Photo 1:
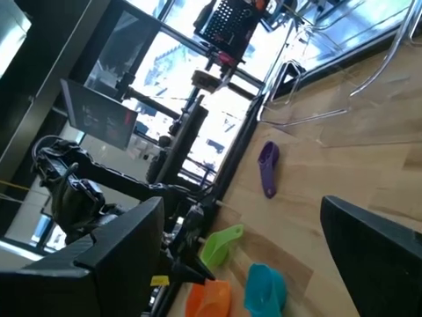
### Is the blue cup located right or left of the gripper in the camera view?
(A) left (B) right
(B)

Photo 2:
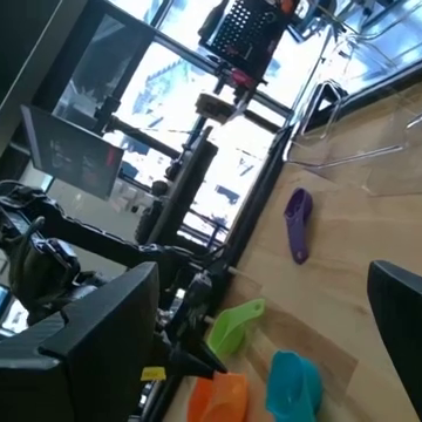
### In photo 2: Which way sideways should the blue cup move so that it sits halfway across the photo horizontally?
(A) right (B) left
(B)

